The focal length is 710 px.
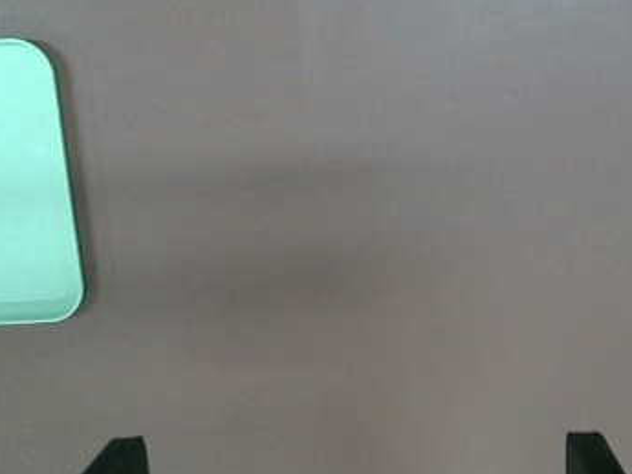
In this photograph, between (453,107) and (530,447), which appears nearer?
(453,107)

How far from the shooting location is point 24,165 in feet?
2.250

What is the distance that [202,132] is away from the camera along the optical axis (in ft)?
2.158

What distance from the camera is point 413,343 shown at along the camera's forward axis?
682 mm

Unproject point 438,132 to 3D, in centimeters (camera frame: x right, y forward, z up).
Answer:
(11.1, 62.9, 9.5)

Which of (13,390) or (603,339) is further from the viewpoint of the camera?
(13,390)

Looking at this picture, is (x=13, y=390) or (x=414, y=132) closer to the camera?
(x=414, y=132)

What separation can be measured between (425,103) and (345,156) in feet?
0.287

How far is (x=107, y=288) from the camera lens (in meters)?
0.709

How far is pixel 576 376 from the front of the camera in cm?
66.9

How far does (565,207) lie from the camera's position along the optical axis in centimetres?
63.0

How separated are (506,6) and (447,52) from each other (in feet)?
0.212

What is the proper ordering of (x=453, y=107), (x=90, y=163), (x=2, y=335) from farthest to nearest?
(x=2, y=335) → (x=90, y=163) → (x=453, y=107)

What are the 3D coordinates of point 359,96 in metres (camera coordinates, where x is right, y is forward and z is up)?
(0.040, 0.630, 0.127)

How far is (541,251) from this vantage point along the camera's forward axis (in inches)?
25.32

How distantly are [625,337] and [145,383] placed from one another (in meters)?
0.468

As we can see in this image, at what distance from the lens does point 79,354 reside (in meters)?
0.730

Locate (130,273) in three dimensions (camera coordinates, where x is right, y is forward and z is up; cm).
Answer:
(-17.2, 70.2, -3.3)

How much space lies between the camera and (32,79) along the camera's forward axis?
2.178 feet

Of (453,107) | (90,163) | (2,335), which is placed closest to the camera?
(453,107)

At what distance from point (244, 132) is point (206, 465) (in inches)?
13.35

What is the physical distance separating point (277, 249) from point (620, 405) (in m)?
0.365

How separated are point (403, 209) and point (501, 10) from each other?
0.199m
